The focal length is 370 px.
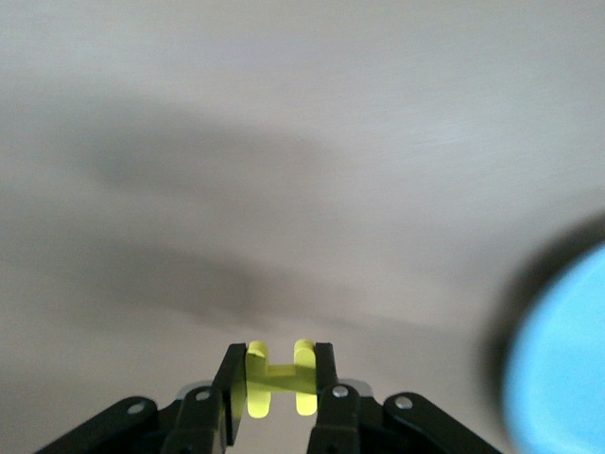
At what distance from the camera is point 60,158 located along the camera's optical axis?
20.5 cm

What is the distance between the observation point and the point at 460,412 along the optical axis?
0.788 ft

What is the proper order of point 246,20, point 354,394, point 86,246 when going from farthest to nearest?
point 86,246 → point 246,20 → point 354,394

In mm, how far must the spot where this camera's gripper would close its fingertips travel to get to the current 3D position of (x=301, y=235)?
76

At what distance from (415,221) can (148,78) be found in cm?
16.7

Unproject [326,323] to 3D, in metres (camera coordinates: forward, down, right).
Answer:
(0.227, 0.059, 0.014)

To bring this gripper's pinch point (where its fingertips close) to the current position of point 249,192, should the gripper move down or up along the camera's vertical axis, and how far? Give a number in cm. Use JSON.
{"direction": "up", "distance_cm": 8.0}

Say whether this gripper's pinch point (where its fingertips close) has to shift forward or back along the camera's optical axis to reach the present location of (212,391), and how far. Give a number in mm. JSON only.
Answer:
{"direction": "back", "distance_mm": 46}

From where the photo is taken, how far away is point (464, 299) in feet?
0.729

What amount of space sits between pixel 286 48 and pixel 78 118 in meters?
0.120

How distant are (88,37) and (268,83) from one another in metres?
0.098

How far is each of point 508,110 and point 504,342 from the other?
0.141 m

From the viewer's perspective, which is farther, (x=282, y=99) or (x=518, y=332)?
(x=518, y=332)

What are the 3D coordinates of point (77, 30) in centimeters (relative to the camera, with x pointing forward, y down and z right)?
(19.0, -10.4, -11.9)

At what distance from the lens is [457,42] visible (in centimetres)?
19.0

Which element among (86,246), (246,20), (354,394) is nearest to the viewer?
(354,394)

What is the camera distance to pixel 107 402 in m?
0.242

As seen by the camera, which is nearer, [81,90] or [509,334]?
[81,90]

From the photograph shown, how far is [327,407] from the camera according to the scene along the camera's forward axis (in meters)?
0.109

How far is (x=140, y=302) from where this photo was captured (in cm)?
22.5

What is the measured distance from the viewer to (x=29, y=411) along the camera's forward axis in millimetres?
244

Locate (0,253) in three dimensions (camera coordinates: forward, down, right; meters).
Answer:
(0.218, 0.015, -0.183)

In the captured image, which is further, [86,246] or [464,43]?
[86,246]

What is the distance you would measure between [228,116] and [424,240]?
0.433 ft

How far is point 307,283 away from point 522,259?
128 millimetres

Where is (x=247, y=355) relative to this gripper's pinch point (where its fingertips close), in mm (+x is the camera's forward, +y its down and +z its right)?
(-16, -9, -12)

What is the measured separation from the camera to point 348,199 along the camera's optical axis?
20.9 cm
